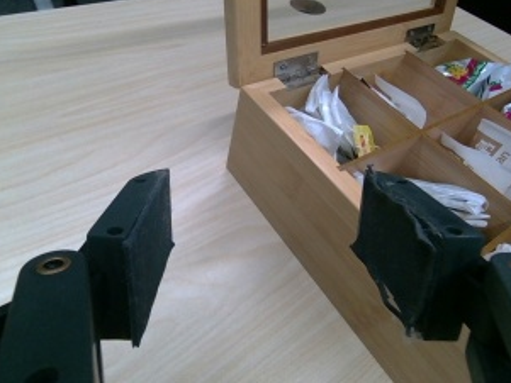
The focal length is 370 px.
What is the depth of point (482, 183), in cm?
19.9
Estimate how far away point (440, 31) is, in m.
0.32
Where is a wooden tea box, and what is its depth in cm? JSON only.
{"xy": [399, 39], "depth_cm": 29.1}
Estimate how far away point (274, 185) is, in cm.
23.1
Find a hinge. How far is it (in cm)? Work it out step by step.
Location: (297, 70)
Opposite edges: (294, 59), (301, 85)
Size in pixels = √((301 − 294)² + (85 − 59)²) = 27 px
True size ≈ 1.8 cm
Distance from the camera = focal length × true size / size in pixels = 370 × 1.8 / 27 = 24.7 cm
